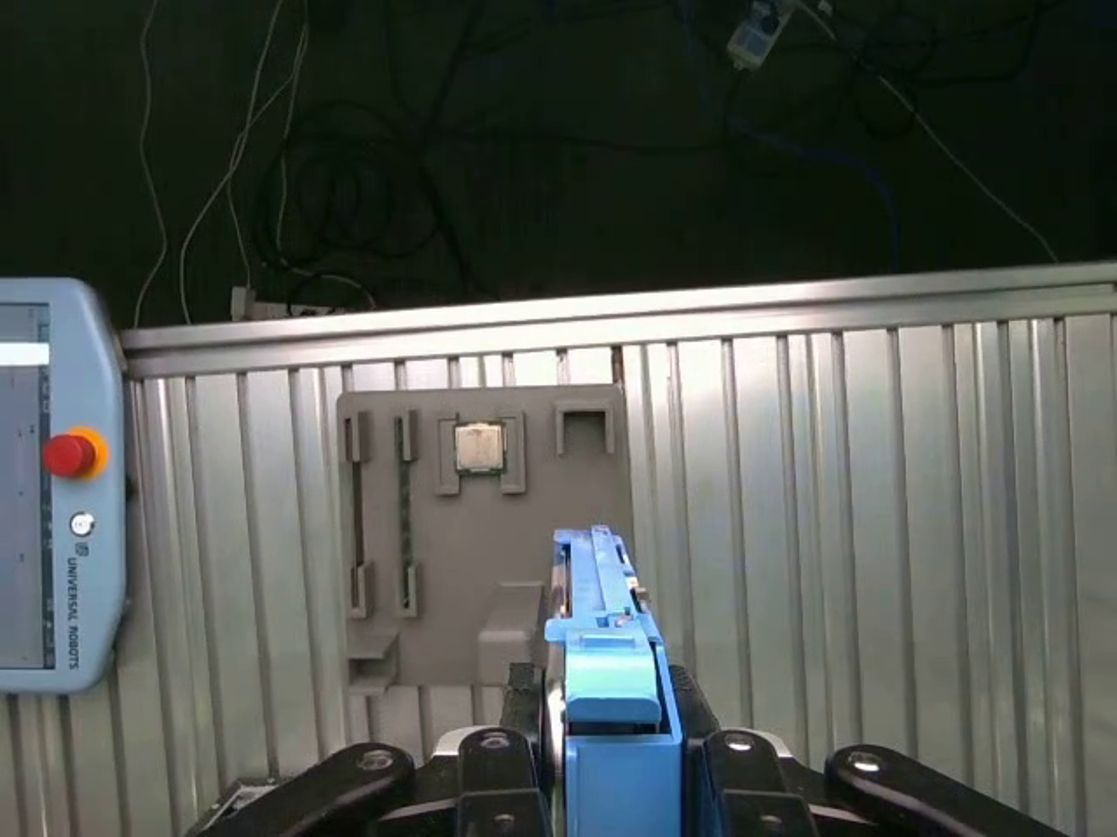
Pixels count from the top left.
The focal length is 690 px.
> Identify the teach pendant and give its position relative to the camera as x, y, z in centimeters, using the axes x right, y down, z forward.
(-35.9, 5.7, 48.3)
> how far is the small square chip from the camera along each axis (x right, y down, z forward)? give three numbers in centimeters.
(-5.3, 1.4, 48.8)
